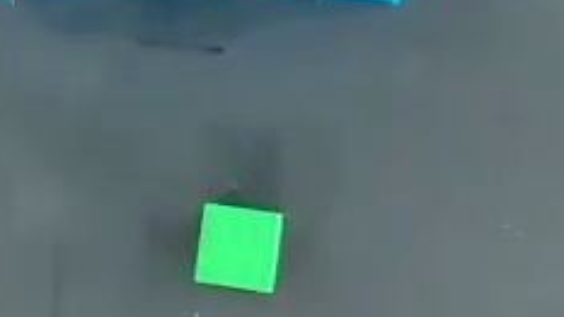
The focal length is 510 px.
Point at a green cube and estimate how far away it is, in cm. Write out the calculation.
Location: (240, 240)
Edge pixels: (198, 242), (280, 253)
Size in the image = sqrt((280 - 198)^2 + (253 - 242)^2) = 83 px
Real size ≈ 3.0 cm
Distance from the camera = focal length * real size / size in the image = 510 * 3.0 / 83 = 18.4 cm
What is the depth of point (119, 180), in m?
0.21
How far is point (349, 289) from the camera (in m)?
0.21
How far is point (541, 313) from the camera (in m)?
0.22
